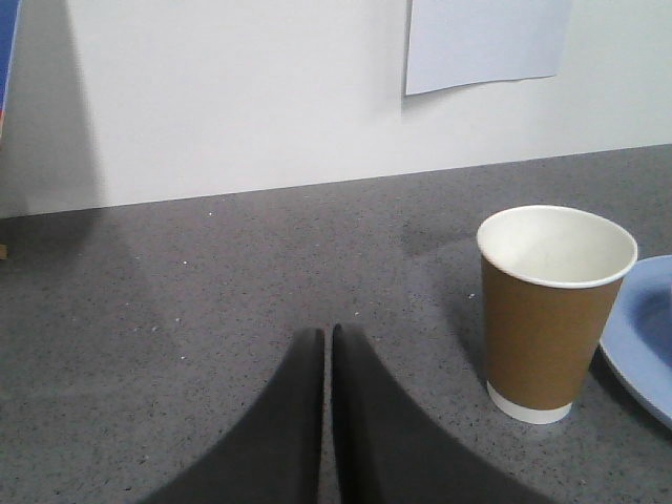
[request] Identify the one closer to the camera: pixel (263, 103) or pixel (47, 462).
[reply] pixel (47, 462)
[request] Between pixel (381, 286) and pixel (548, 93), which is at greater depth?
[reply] pixel (548, 93)
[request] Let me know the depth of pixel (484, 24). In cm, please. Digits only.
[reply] 60.8
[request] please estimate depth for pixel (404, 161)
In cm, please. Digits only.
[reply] 70.0
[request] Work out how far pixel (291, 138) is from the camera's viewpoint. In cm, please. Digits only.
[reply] 66.8
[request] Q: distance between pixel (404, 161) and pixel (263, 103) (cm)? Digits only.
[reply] 20.5
